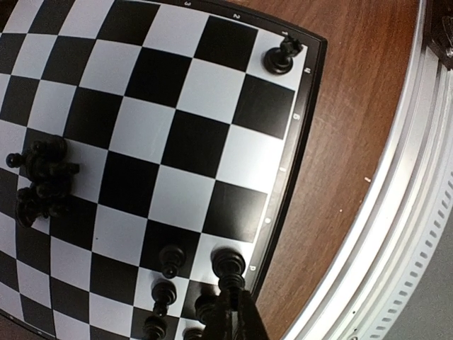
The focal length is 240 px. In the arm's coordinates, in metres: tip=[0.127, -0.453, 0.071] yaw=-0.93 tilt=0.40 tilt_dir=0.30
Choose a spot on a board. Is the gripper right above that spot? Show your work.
Board: at (178, 142)
Where the gripper would land: (229, 277)
Offset right in the picture ≈ -0.026 m
Offset up in the picture ≈ 0.071 m
Picture right, in the arm's axes = (cos(yaw), sin(yaw)) = (cos(-0.93), sin(-0.93)) = (0.598, -0.802)
Picture up, in the arm's axes = (-sin(yaw), cos(yaw)) = (0.802, 0.598)
Move = offset right × picture right + offset up × picture up = -0.026 × (0.598, -0.802) + 0.071 × (0.802, 0.598) = (0.041, 0.063) m
Target = tip + move = (0.127, -0.453) + (0.041, 0.063) = (0.168, -0.390) m
Length of the move = √(0.041² + 0.063²) = 0.075 m
Lined up (within 0.02 m)? 0.075 ≥ 0.02, so no
